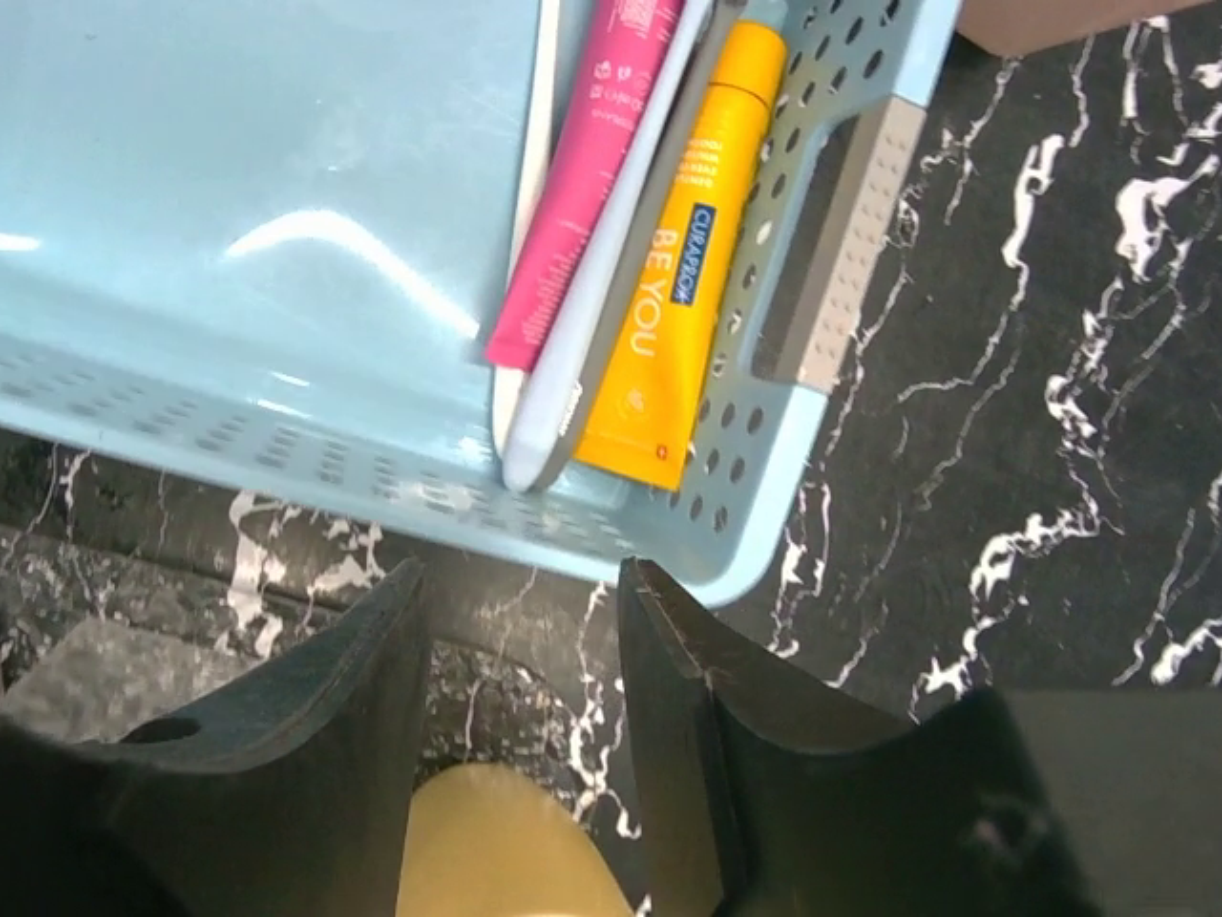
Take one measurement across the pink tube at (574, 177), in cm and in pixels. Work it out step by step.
True span ~ 2.0 cm
Edge pixels: (550, 169), (610, 189)
Span in the image = sqrt((610 - 550)**2 + (189 - 169)**2) = 63 px
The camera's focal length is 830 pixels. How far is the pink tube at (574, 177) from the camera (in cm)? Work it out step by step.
Depth = focal length * true span / span in the image = 830 * 2.0 / 63 = 26.3 cm
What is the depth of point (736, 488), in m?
0.232
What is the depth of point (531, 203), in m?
0.273
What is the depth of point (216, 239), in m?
0.261
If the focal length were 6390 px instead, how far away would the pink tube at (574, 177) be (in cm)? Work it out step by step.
Depth = focal length * true span / span in the image = 6390 * 2.0 / 63 = 202.9 cm
